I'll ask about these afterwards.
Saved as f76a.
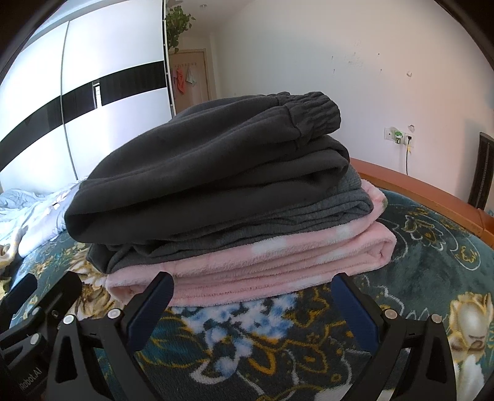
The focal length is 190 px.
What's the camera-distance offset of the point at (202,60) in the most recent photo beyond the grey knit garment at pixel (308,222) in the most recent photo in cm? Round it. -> 204 centimeters
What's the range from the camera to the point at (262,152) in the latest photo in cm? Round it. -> 13 centimeters
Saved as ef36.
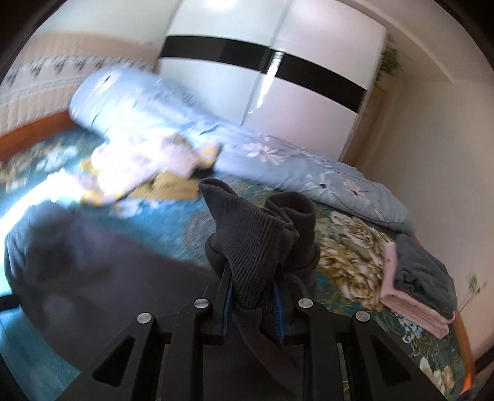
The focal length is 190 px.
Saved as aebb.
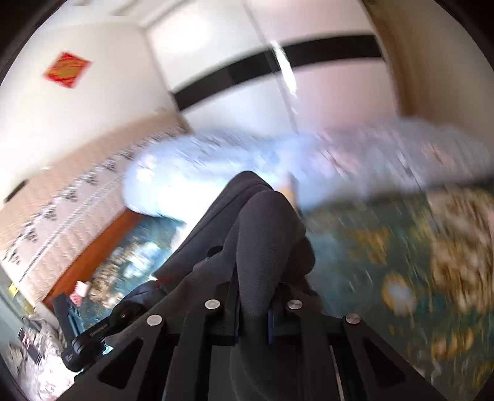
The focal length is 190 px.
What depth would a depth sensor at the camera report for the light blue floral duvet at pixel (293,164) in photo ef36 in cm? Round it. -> 73 centimeters
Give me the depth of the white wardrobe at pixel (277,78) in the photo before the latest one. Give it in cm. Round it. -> 129 centimeters
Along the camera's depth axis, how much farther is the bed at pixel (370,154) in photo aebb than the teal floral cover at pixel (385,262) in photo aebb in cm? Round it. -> 26 centimeters
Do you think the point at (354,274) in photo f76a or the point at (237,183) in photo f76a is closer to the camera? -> the point at (237,183) in photo f76a
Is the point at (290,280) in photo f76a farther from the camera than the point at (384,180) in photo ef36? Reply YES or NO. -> NO
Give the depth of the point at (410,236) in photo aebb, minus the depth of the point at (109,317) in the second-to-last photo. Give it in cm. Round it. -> 17 centimeters
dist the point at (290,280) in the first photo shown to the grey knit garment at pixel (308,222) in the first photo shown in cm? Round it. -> 5 centimeters
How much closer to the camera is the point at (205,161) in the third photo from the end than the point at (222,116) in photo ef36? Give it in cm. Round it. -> 138 centimeters
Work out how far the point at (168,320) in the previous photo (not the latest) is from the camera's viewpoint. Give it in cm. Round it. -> 7 centimeters
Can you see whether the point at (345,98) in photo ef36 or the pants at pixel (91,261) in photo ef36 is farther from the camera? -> the point at (345,98) in photo ef36
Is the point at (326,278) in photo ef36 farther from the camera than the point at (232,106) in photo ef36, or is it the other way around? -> the point at (232,106) in photo ef36
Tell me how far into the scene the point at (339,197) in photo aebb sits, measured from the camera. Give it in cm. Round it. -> 52 centimeters
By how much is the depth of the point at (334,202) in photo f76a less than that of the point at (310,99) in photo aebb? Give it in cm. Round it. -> 110 centimeters
